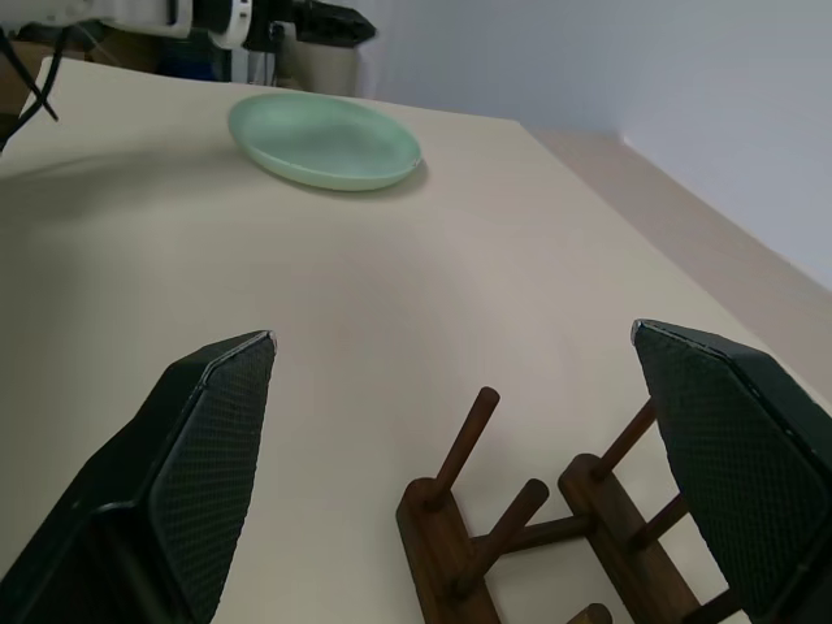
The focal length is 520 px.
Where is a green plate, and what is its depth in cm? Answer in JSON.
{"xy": [321, 142], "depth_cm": 50.5}
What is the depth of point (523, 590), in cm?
22.2
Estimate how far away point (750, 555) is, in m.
0.068
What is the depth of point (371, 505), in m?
0.235
